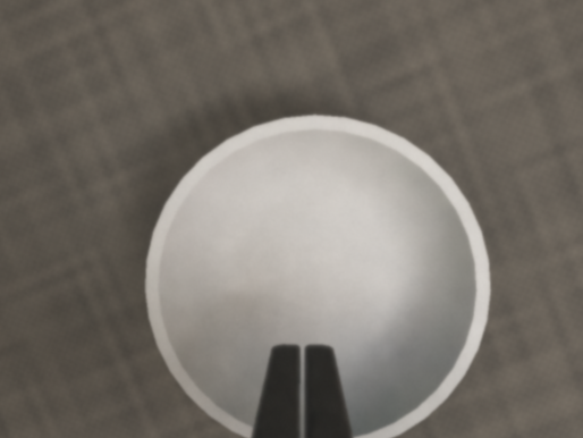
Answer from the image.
> Estimate the true distance between the surface at (386, 97) and the bowl at (319, 272). Answer in a sentence.
They're about 48 mm apart.
> The surface at (358, 364) is how far from the camera? Tell me briefly.
Somewhere near 129 mm.
> Guess how far the surface at (339, 49) is from the lens. Tell me briefly.
Close to 127 mm.
> Looking at this photo, what's the depth of the bowl at (319, 272)? Answer in a sentence.
I'd say 129 mm.
> please estimate depth for the surface at (572, 255)
Tell me briefly.
About 129 mm.
> Looking at this photo, what's the depth of the surface at (386, 97)? Tell me briefly.
Looks like 127 mm.
